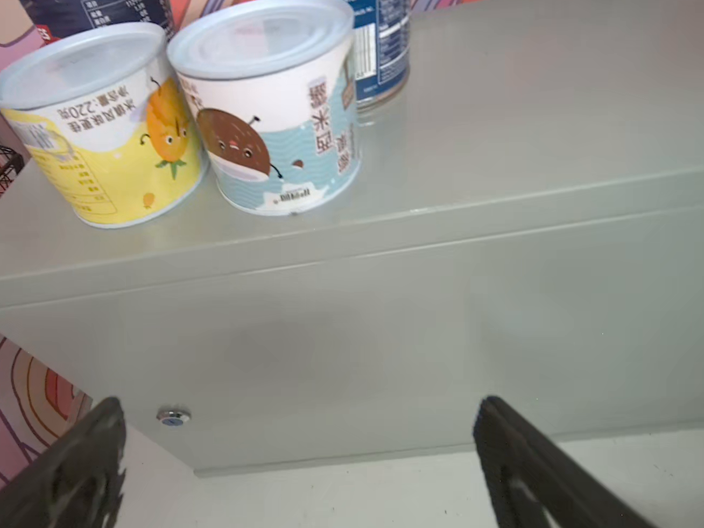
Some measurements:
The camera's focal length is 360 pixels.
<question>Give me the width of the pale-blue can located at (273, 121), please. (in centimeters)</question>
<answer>6.4 centimeters</answer>
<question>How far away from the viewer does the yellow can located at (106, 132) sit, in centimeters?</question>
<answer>14.4 centimeters</answer>
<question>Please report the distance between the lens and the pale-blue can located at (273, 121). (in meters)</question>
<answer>0.132 meters</answer>
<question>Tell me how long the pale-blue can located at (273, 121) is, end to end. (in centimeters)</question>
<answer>9.3 centimeters</answer>
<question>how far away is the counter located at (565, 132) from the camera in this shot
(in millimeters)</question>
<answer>166 millimeters</answer>
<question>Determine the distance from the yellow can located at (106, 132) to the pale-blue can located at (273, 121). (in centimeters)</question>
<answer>6.9 centimeters</answer>
